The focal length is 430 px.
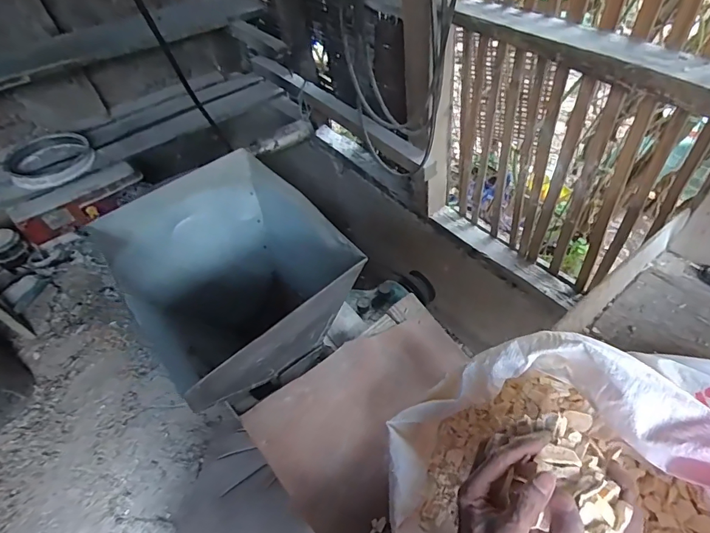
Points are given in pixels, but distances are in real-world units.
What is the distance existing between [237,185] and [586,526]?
55.6cm

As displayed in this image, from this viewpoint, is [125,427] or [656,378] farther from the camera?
[125,427]

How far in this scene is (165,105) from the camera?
5.972 feet

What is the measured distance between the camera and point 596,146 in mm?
883

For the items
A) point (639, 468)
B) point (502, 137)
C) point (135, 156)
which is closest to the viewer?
point (639, 468)

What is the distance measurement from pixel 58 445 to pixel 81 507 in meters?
0.242

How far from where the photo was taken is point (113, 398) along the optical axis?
1.552 m

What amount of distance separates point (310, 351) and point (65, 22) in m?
1.585

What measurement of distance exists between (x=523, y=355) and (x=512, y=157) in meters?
0.773

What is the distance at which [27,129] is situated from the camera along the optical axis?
5.567 feet

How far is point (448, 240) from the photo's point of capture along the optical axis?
1.385 m

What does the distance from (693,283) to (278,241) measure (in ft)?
2.374

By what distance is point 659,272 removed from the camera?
74.1 cm

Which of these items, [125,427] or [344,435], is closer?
[344,435]

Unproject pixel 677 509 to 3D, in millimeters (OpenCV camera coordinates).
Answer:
(393, 295, 471)

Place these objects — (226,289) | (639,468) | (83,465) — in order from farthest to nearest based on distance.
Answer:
(83,465)
(226,289)
(639,468)

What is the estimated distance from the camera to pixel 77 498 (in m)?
1.329

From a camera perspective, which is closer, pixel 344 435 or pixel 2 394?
pixel 344 435

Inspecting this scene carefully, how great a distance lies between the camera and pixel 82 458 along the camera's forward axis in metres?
1.403

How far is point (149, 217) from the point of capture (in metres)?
0.559

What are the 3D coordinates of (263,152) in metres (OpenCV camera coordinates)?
(-0.300, -0.381, 1.504)

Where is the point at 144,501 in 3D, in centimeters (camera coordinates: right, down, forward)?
(-63.3, 71.9, 131.5)

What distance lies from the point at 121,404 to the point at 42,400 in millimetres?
279
